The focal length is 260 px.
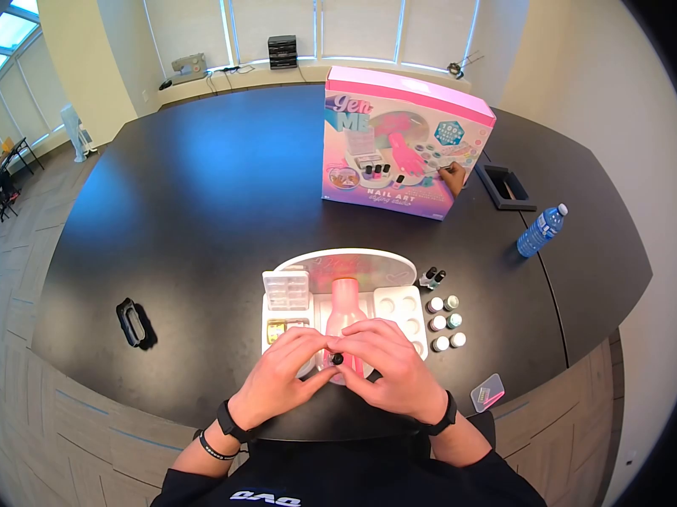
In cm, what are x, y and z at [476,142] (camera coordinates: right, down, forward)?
(26.9, -20.6, 41.3)

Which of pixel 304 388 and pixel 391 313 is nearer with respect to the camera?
pixel 304 388

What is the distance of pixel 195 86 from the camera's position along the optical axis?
73.18 inches

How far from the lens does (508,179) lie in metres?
0.794

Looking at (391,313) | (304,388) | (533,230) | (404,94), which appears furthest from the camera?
(533,230)

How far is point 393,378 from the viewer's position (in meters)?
0.248

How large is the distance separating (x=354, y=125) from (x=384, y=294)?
311 mm

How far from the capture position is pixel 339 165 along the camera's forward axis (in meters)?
0.523

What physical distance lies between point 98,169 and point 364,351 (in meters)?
2.814

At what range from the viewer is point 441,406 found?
265 mm

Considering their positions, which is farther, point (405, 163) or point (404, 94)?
point (405, 163)

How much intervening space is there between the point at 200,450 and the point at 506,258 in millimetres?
776

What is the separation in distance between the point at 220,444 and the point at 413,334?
359mm

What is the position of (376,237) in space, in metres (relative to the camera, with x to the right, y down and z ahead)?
(0.090, -0.038, 0.605)

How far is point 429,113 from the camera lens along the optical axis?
383mm

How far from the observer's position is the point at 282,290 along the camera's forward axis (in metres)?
0.417

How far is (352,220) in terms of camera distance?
2.003 ft

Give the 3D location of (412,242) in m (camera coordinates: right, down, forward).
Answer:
(0.177, -0.027, 0.605)

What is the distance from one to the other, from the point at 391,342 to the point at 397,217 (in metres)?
0.406

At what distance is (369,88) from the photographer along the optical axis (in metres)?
0.365

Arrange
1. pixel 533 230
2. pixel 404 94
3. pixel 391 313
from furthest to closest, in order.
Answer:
1. pixel 533 230
2. pixel 391 313
3. pixel 404 94

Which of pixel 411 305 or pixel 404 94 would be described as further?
pixel 411 305

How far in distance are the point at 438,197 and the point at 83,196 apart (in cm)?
296.2
